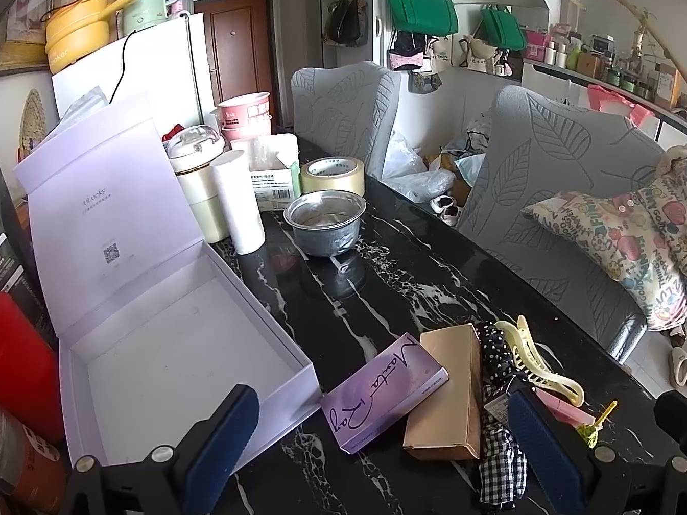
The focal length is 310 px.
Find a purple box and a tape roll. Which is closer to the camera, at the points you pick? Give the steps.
Purple box: at (402, 375), depth: about 21.2 cm
Tape roll: at (349, 168), depth: about 48.3 cm
Compare the depths: 21.2 < 48.3
Closer to the camera: purple box
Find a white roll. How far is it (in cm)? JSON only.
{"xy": [229, 170], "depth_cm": 30.4}
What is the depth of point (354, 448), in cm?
19.9
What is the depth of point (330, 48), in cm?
211.3
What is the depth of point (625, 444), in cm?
19.7
